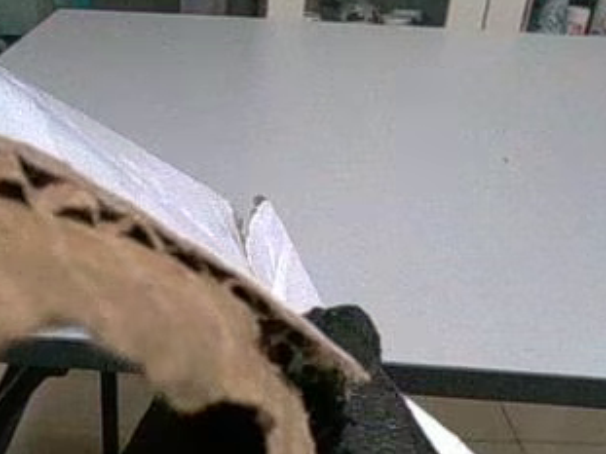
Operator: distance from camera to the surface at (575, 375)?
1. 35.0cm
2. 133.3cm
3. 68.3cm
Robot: 1. 35.0cm
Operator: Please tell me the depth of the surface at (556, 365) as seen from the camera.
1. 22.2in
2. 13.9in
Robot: 2. 13.9in
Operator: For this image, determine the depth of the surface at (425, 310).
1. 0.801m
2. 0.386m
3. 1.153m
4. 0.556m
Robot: 2. 0.386m
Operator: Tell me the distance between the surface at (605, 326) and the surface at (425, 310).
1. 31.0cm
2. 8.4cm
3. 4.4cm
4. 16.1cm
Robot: 2. 8.4cm
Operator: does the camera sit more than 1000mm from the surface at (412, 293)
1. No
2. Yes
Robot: 1. No
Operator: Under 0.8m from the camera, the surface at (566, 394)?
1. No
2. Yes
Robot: 2. Yes
